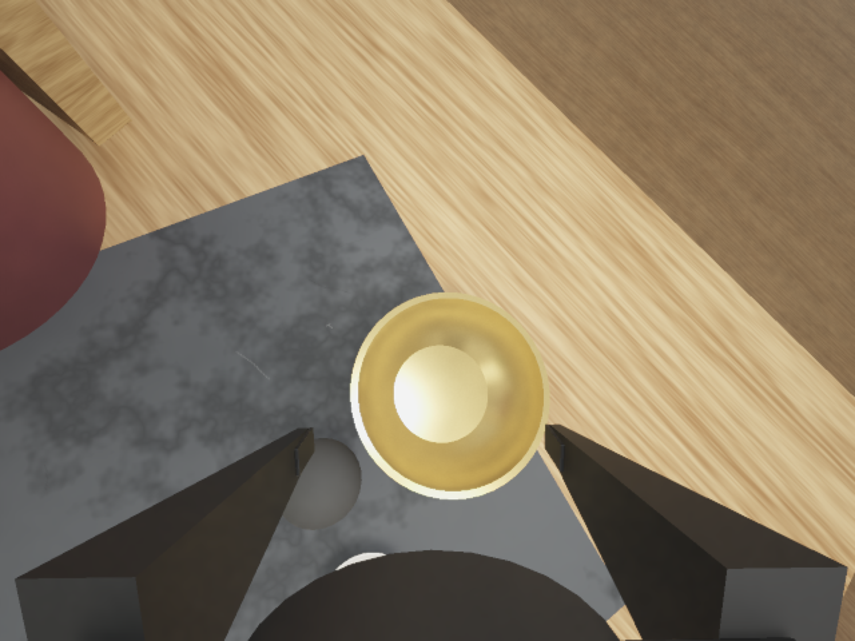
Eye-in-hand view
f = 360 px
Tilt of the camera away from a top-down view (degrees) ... 17
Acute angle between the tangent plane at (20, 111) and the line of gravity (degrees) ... 2
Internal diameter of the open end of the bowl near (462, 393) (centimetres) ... 10.1
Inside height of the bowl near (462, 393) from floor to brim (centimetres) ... 3.5
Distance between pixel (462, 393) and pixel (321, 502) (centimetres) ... 10.1
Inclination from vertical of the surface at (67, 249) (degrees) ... 3
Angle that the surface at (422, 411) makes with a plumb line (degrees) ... 90
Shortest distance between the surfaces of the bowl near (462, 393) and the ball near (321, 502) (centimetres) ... 0.9
